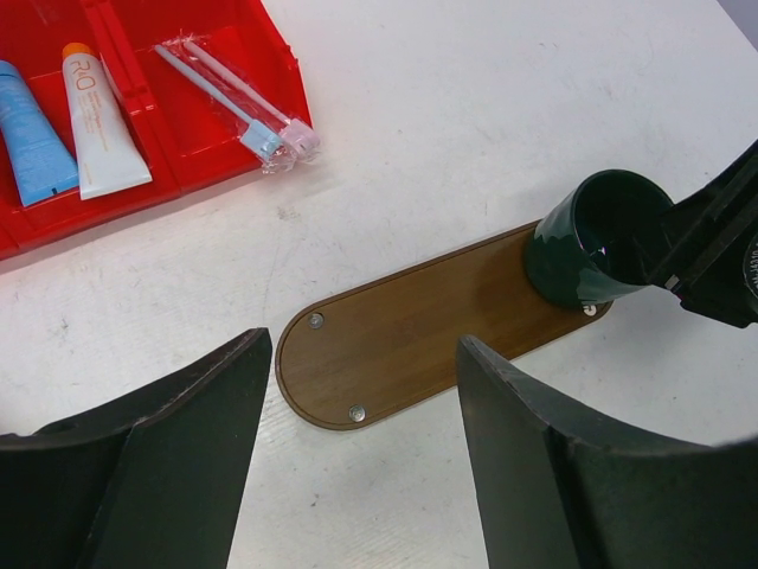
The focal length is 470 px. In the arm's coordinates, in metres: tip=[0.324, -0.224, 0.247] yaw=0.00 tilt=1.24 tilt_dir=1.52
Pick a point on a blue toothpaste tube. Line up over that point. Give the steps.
Blue toothpaste tube: pixel (45, 172)
Spot straight below the gripper: (324, 409)
Gap right in the picture ~ -0.216 m
Gap up in the picture ~ 0.160 m
Picture right, in the arm's axes = (cos(yaw), sin(yaw)) = (cos(0.00), sin(0.00)) = (1.000, 0.000)
Picture up, in the arm's axes = (-sin(yaw), cos(yaw)) = (0.000, 1.000)
Move = gap right * picture right + gap up * picture up = -0.216 * (1.000, 0.000) + 0.160 * (0.000, 1.000) = (-0.216, 0.160) m
Goal = tip + move = (0.324, -0.224) + (-0.216, 0.160) = (0.108, -0.064) m
Length of the move = sqrt((-0.216)**2 + 0.160**2) = 0.269 m
Lined up before the move (within 0.02 m)? 0.269 >= 0.02, so no
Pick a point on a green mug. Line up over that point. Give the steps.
Green mug: pixel (580, 261)
Spot straight below the gripper: (324, 409)
Gap right in the picture ~ 0.167 m
Gap up in the picture ~ 0.097 m
Picture right, in the arm's axes = (cos(yaw), sin(yaw)) = (cos(0.00), sin(0.00)) = (1.000, 0.000)
Picture up, in the arm's axes = (-sin(yaw), cos(yaw)) = (0.000, 1.000)
Move = gap right * picture right + gap up * picture up = 0.167 * (1.000, 0.000) + 0.097 * (0.000, 1.000) = (0.167, 0.097) m
Goal = tip + move = (0.324, -0.224) + (0.167, 0.097) = (0.491, -0.127) m
Length of the move = sqrt(0.167**2 + 0.097**2) = 0.193 m
Lined up before the move (within 0.02 m)? 0.193 >= 0.02, so no
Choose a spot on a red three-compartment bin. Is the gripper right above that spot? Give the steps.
Red three-compartment bin: pixel (159, 127)
Spot straight below the gripper: (324, 409)
Gap right in the picture ~ -0.135 m
Gap up in the picture ~ 0.193 m
Picture right, in the arm's axes = (cos(yaw), sin(yaw)) = (cos(0.00), sin(0.00)) = (1.000, 0.000)
Picture up, in the arm's axes = (-sin(yaw), cos(yaw)) = (0.000, 1.000)
Move = gap right * picture right + gap up * picture up = -0.135 * (1.000, 0.000) + 0.193 * (0.000, 1.000) = (-0.135, 0.193) m
Goal = tip + move = (0.324, -0.224) + (-0.135, 0.193) = (0.189, -0.031) m
Length of the move = sqrt((-0.135)**2 + 0.193**2) = 0.236 m
Lined up (within 0.02 m)? 0.236 >= 0.02, so no
